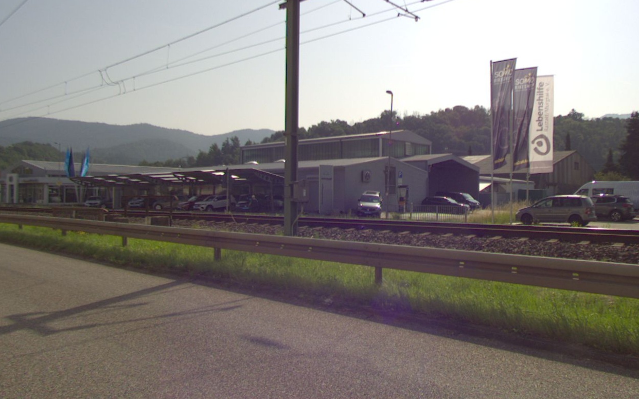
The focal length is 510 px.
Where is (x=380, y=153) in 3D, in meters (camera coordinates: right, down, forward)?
(6.73, -4.87, 55.21)

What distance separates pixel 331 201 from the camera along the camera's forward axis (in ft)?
133

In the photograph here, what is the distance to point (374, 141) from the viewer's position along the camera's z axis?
5546 centimetres

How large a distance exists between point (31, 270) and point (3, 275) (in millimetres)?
632

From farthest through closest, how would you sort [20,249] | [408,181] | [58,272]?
[408,181], [20,249], [58,272]

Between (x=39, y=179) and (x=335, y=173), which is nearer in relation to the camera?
(x=335, y=173)

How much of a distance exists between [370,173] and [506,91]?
18.2 m

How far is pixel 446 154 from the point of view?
5463 cm

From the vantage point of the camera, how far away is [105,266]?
11.1 m

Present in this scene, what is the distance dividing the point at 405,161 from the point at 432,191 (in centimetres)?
1113

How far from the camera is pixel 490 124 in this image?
28094 mm

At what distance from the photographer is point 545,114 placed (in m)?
30.6

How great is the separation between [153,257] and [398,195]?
36.1 metres

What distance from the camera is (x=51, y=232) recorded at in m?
17.6

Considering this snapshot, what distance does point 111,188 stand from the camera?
60.0m

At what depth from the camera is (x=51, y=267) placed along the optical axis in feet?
36.4

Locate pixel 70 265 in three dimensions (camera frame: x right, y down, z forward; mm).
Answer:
(-5192, 1331, 11440)

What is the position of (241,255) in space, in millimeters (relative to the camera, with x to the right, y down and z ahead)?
(-1569, 1097, 10747)

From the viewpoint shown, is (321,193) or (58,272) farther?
(321,193)

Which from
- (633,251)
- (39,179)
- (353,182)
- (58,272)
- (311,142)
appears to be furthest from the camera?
(39,179)

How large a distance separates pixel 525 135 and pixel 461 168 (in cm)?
3303

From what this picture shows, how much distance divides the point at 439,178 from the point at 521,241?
5432cm
